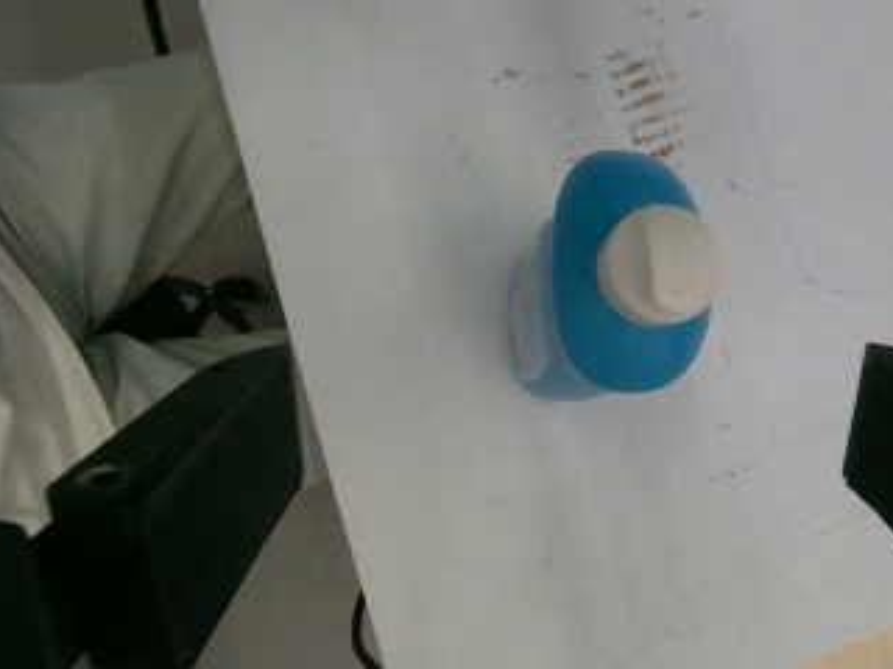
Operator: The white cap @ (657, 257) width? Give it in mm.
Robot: 30
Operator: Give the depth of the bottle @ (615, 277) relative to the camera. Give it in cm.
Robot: 16.3
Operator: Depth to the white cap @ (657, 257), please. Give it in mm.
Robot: 154
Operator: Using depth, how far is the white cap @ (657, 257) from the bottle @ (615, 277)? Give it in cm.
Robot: 1.3
